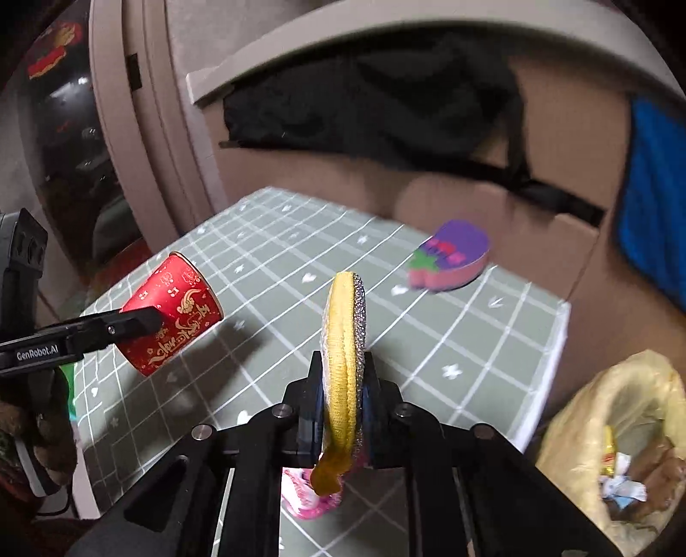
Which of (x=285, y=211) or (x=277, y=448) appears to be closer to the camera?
(x=277, y=448)

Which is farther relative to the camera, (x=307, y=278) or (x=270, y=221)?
(x=270, y=221)

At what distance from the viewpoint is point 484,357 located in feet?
0.678

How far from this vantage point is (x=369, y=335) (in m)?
0.242

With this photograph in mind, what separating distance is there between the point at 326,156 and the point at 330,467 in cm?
43.0

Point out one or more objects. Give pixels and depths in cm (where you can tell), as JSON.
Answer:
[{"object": "round yellow scrubber", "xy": [343, 343], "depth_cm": 8.9}, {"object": "yellow bag", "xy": [622, 445]}]

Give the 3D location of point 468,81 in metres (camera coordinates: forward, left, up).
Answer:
(0.172, -0.121, 0.202)

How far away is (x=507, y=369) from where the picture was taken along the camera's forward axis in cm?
19.3

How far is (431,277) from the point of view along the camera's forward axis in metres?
0.257

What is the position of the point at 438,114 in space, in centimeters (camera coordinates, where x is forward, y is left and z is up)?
(22.6, -10.4, 19.2)

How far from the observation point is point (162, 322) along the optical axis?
0.145 meters

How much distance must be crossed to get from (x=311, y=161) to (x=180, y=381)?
402 mm

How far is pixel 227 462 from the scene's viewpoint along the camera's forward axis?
0.062m

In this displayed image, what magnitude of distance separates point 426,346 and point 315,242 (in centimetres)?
21.7

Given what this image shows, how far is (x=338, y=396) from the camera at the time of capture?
84 mm

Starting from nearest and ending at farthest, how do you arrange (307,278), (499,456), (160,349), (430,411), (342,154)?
(499,456) → (160,349) → (430,411) → (307,278) → (342,154)

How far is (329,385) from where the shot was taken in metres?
0.086

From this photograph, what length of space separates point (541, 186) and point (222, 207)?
896mm
